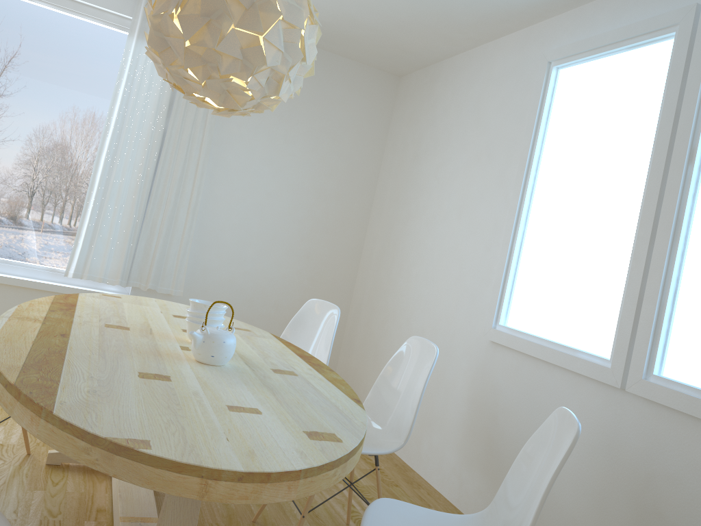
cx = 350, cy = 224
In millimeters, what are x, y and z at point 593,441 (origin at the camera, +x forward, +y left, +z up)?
(2493, -999, -891)

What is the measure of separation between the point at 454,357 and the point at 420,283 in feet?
2.17

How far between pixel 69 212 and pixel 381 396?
276 cm

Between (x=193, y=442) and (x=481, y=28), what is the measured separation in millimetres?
3155

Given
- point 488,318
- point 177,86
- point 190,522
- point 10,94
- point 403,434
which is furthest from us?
point 10,94

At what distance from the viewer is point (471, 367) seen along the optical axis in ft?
11.0

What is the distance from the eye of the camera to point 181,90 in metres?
2.22

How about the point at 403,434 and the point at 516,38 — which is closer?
the point at 403,434

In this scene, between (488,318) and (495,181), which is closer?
(488,318)

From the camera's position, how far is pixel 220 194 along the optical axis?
14.9ft

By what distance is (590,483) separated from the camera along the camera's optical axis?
2.46m

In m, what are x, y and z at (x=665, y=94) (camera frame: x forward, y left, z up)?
(2.51, -1.30, 0.54)

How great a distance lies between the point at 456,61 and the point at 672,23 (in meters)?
1.84

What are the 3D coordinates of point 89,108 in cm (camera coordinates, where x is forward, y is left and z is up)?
(425, 183, 82)

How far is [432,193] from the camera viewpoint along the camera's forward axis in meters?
4.14

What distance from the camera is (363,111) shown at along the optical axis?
16.2 feet

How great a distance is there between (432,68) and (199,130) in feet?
5.87

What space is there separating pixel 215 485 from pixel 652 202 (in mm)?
2017

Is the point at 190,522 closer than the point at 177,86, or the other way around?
the point at 190,522

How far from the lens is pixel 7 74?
4055 millimetres

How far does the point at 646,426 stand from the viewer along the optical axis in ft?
7.50

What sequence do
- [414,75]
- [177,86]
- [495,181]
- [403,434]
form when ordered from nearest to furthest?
[177,86], [403,434], [495,181], [414,75]

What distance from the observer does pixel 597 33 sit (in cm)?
300
